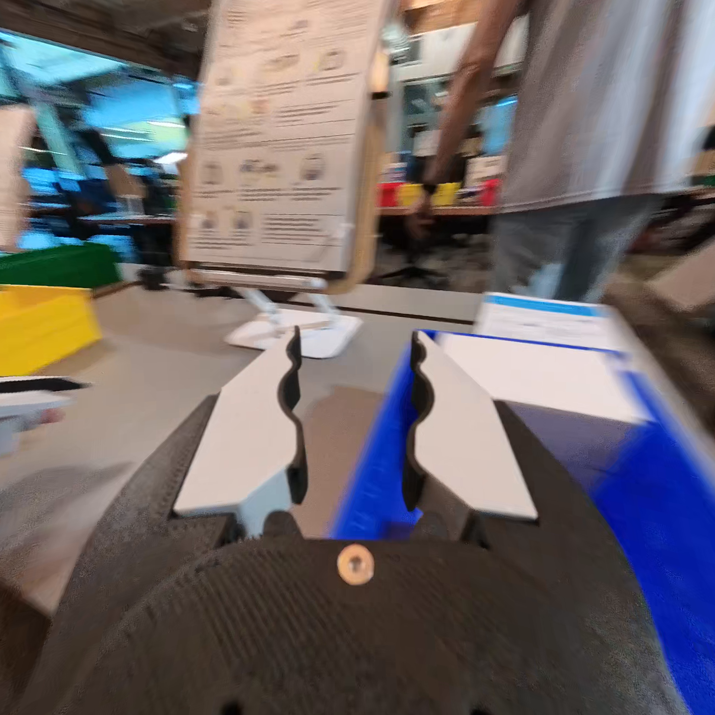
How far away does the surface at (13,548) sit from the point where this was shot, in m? 0.270
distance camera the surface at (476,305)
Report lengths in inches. 26.4
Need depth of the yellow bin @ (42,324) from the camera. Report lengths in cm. 51.1
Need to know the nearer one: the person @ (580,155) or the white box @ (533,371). white box
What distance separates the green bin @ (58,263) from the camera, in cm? 79.6
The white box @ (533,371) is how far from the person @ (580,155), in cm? 75.8
